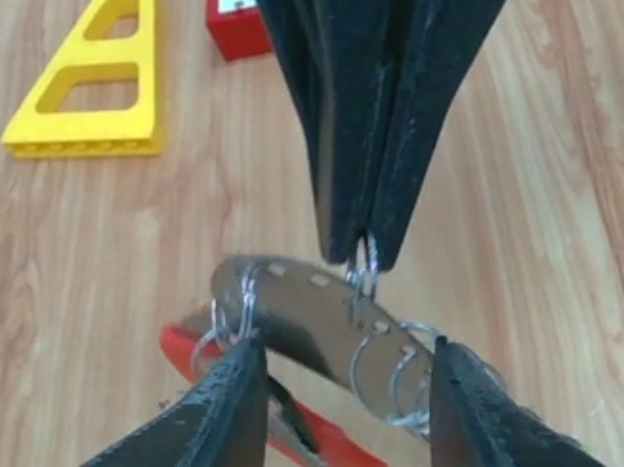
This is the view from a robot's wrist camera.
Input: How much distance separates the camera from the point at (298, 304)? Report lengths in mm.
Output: Approx. 177 millimeters
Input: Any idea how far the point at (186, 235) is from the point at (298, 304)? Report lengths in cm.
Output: Approx. 26.0 centimeters
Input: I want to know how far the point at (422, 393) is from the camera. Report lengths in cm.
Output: Approx. 17.8 centimeters
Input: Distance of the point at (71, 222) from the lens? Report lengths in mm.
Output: Approx. 455 millimeters
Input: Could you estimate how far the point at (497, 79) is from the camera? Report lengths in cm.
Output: Approx. 42.4 centimeters
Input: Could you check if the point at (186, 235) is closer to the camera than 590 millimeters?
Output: Yes
